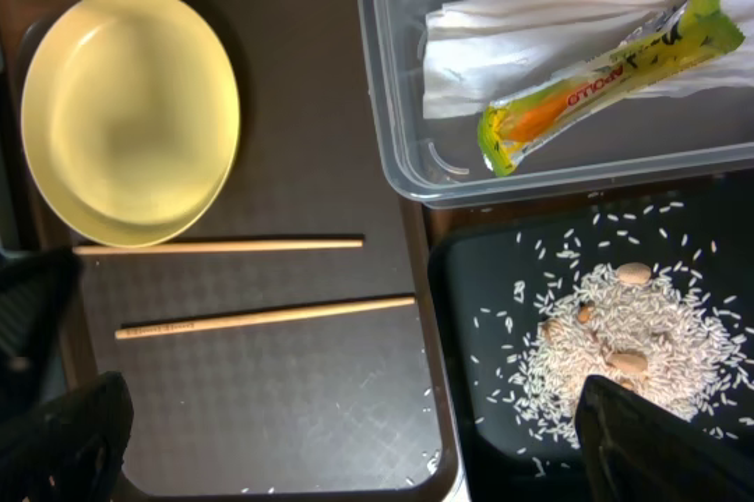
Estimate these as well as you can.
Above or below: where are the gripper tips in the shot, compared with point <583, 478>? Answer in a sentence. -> The gripper tips appear above point <583, 478> in the shot.
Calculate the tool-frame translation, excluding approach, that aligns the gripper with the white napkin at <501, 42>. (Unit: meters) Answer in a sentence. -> Aligning the claw with the white napkin at <501, 42> in the gripper's own frame takes 0.087 meters to the right and 0.072 meters up.
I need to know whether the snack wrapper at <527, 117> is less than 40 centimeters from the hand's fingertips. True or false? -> true
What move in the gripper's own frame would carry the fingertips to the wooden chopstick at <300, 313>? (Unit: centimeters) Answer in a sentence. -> Using the gripper's own axes, the move from the fingertips to the wooden chopstick at <300, 313> is 3.5 centimeters to the left, 10.5 centimeters down and 20.3 centimeters forward.
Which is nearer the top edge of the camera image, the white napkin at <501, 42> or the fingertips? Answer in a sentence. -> The white napkin at <501, 42> is nearer the top of the camera image than the fingertips.
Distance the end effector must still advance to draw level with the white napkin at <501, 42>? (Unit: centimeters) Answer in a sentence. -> Ignoring sideways offset, the white napkin at <501, 42> is ahead of the fingertips along the approach axis by 21.2 centimeters.
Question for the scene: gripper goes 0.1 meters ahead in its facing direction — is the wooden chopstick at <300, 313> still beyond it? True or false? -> true
